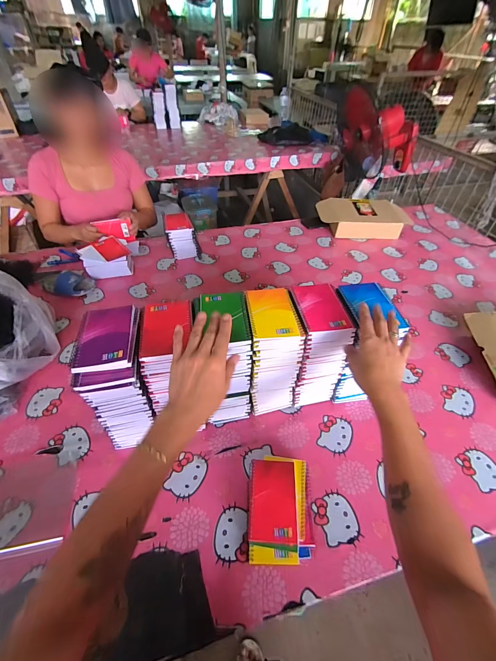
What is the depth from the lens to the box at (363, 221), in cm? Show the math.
Edge pixels: (318, 217), (411, 221)
Real size parallel to the image plane ≈ 39.1 cm
Size in the image = √((411 − 318)² + (221 − 217)²) = 93 px
Focal length ≈ 310 px
Distance from the camera = focal length × real size ÷ size in the image = 310 × 39.1 ÷ 93 = 130.3 cm
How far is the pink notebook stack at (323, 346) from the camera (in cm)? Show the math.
Edge pixels: (321, 284), (324, 402)
Real size parallel to the image plane ≈ 25.2 cm
Size in the image = √((324 − 321)² + (402 − 284)²) = 118 px
Distance from the camera = focal length × real size ÷ size in the image = 310 × 25.2 ÷ 118 = 66.2 cm
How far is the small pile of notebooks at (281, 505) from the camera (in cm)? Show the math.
Edge pixels: (281, 457), (281, 566)
Real size parallel to the image plane ≈ 19.2 cm
Size in the image = 566 − 457 = 109 px
Distance from the camera = focal length × real size ÷ size in the image = 310 × 19.2 ÷ 109 = 54.6 cm
